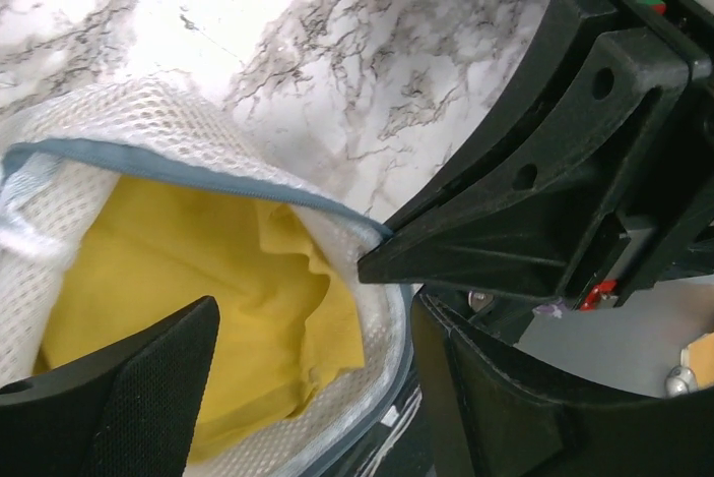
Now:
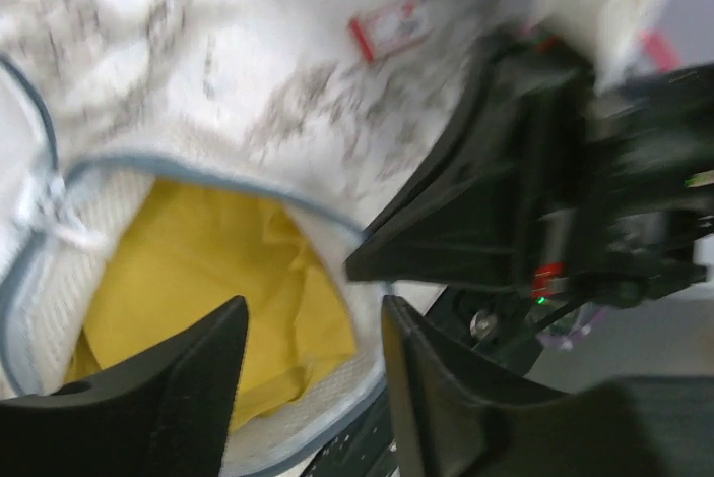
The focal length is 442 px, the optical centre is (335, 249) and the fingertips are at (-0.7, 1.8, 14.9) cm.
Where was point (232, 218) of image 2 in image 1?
[222, 211]
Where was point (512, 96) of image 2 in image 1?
[624, 90]
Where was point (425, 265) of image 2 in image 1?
[452, 268]
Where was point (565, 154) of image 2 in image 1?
[658, 159]
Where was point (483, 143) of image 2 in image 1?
[567, 145]
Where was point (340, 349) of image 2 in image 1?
[349, 361]
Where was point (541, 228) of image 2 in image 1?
[610, 245]
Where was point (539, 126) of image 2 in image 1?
[649, 130]
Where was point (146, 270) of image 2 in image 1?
[116, 273]
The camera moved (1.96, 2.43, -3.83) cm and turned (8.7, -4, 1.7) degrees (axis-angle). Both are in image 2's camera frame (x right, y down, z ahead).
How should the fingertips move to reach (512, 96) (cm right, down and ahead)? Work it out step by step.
Same point in image 1: (624, 90)
Lens distortion: small
Without the rotation = (624, 90) rotated by (-8.7, 4, -1.7) degrees = (652, 148)
Shift in x = 652 - 512 = 140 px
Pixels from centre = 652 - 335 = 317 px
Depth = (focal length * move right - pixels from centre * move ahead) / shift = (442 * 1.96 - 317 * (-3.83)) / 140 = (866.32 - (-1214.11)) / 140 = 2080.43 / 140 = 14.9 cm
Right of the camera = (x - centre x) * depth / focal length = (512 - 335) * 14.9 / 442 = 6.0 cm
Down from the camera = (y - centre y) * depth / focal length = (96 - 249) * 14.9 / 442 = -5.2 cm
From the fingertips = (right, down, depth) - fingertips = (6.0, -5.2, 14.9) - (-0.7, 1.8, 14.9) = (6.7, -7.0, 0.0) cm
Between the fingers? no
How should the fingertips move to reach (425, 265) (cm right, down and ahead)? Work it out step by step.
Same point in image 1: (452, 268)
Lens distortion: small
Without the rotation = (452, 268) rotated by (-8.7, 4, -1.7) degrees = (490, 333)
Shift in y = 333 - 265 = 68 px
Pixels from centre = 333 - 249 = 84 px
Depth = (focal length * move down - pixels from centre * move ahead) / shift = (442 * 2.43 - 84 * (-3.83)) / 68 = (1074.06 - (-321.72)) / 68 = 1395.78 / 68 = 20.5 cm
Right of the camera = (x - centre x) * depth / focal length = (425 - 335) * 20.5 / 442 = 4.2 cm
Down from the camera = (y - centre y) * depth / focal length = (265 - 249) * 20.5 / 442 = 0.7 cm
From the fingertips = (right, down, depth) - fingertips = (4.2, 0.7, 20.5) - (-0.7, 1.8, 14.9) = (4.9, -1.1, 5.6) cm
Between the fingers? no
